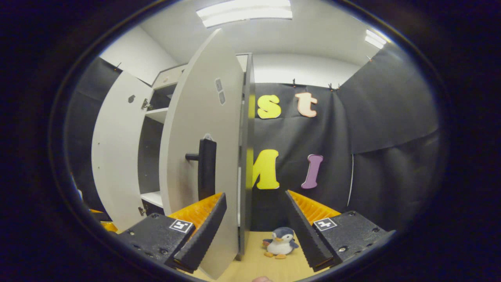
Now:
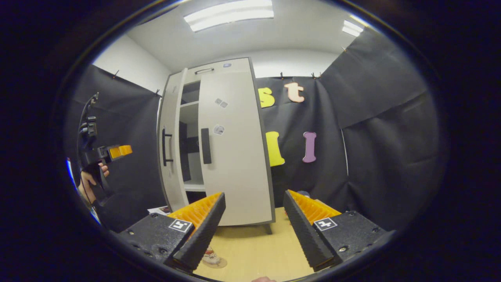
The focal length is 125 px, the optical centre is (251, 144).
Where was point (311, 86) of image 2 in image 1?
[326, 99]
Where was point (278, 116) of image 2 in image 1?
[281, 131]
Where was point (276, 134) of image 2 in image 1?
[275, 153]
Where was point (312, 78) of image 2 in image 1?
[329, 90]
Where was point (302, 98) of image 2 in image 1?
[314, 112]
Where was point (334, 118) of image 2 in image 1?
[347, 140]
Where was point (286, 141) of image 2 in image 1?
[286, 163]
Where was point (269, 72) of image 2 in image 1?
[280, 78]
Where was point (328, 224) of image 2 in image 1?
on the gripper
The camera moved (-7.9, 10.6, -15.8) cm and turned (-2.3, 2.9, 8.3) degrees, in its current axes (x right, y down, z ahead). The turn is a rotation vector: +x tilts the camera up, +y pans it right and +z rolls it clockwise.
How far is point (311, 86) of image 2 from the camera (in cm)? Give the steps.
In image 1: (326, 99)
Lens distortion: too large to triangulate
Estimated depth ≈ 105.5 cm
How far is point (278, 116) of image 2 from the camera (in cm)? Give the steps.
In image 1: (281, 131)
Lens distortion: small
Corrected for the turn = (281, 131) rotated by (2.3, -2.9, -8.3) degrees = (272, 122)
Disparity in x = 272 - 278 = -6 px, too small to triangulate
Estimated depth ≈ 104.0 cm
